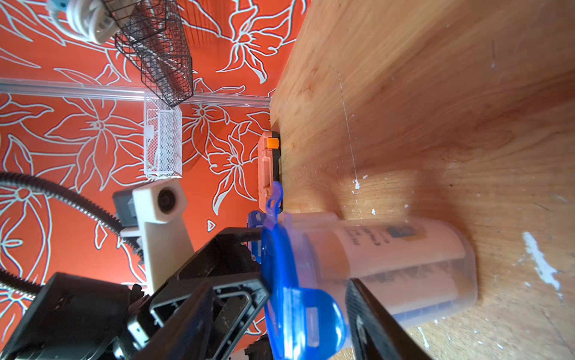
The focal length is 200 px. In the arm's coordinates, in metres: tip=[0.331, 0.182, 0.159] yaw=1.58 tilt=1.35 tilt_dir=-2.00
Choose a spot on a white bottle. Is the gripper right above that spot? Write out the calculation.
White bottle: at (389, 249)
Where the gripper would land: (506, 260)
Offset right in the picture ≈ -0.022 m
Offset up in the picture ≈ 0.004 m
Picture right, in the arm's axes = (cos(yaw), sin(yaw)) = (cos(1.58), sin(1.58)) = (-0.009, 1.000)
Picture up, in the arm's axes = (-sin(yaw), cos(yaw)) = (-1.000, -0.009)
Move = offset right × picture right + offset up × picture up = -0.022 × (-0.009, 1.000) + 0.004 × (-1.000, -0.009) = (-0.004, -0.022) m
Target = tip + move = (0.331, 0.182) + (-0.004, -0.022) = (0.327, 0.160) m
Distance to move = √((-0.004)² + (-0.022)²) = 0.022 m
Lined up (within 0.02 m)? 0.022 ≥ 0.02, so no
